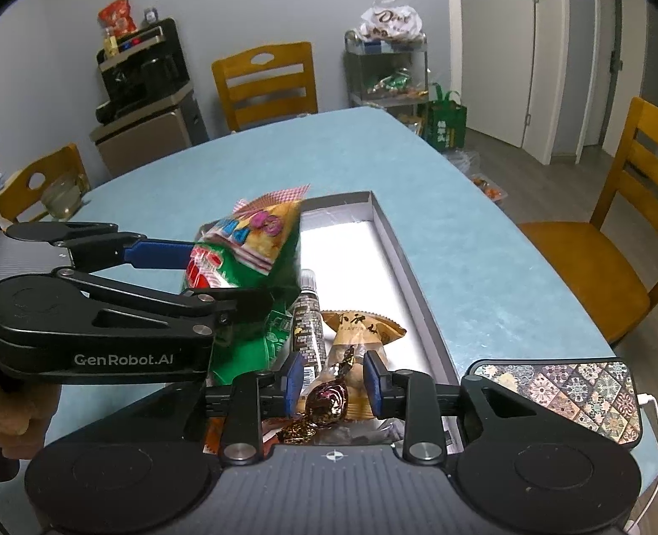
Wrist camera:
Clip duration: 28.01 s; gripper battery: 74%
Is the box located at (395, 256) or is the point located at (328, 401) the farther one from the camera? Answer: The box sits farther back.
Estimate the camera's range to the spot at (416, 49). Answer: 41.6 inches.
how far away is the tan pastry packet located at (361, 332) from the camera in this shot Answer: 7.2 inches from the camera.
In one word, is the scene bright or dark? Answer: Bright
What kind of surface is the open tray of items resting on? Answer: It is resting on a light blue table.
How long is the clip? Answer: 28.01 s
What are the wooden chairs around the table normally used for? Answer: Sitting on
I need to know if the patterned flat case located at (571, 395) is closer than 4 inches to the camera. Yes or no? Answer: no
